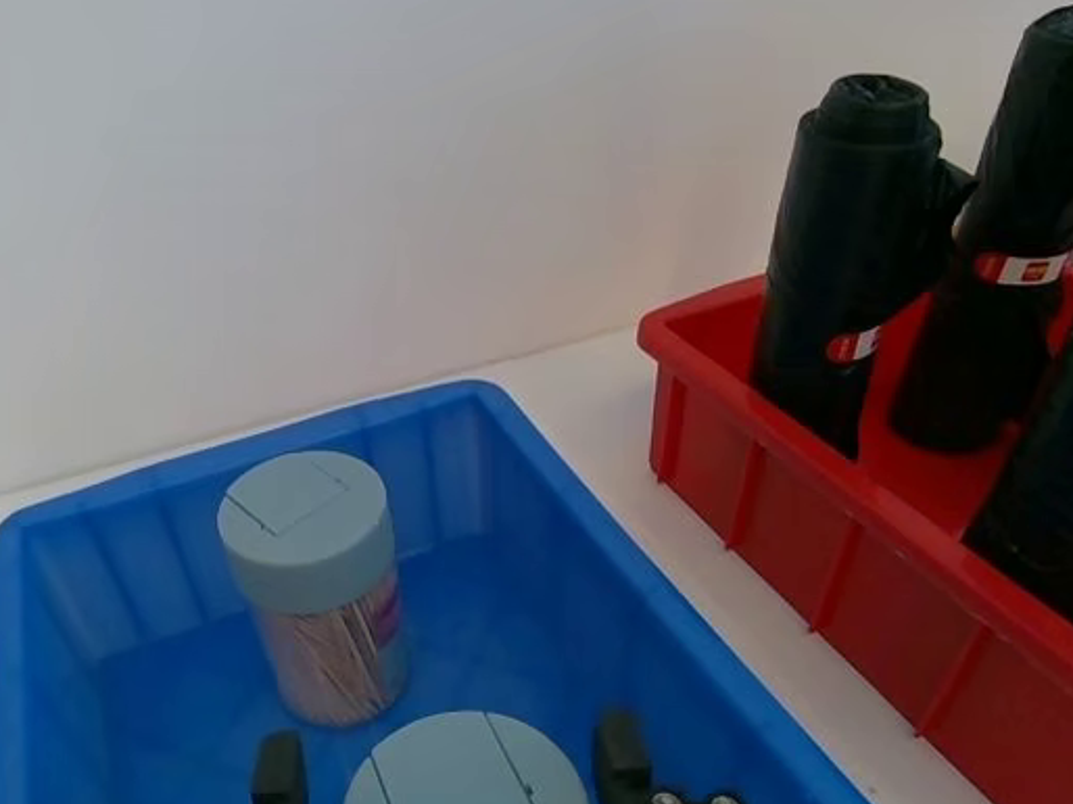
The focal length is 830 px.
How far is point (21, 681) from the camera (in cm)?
20.3
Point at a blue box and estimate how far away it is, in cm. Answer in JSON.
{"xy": [134, 702], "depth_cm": 27.9}
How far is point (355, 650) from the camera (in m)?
0.238
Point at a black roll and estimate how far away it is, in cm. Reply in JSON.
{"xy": [873, 199], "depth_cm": 22.8}
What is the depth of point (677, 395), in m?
0.320
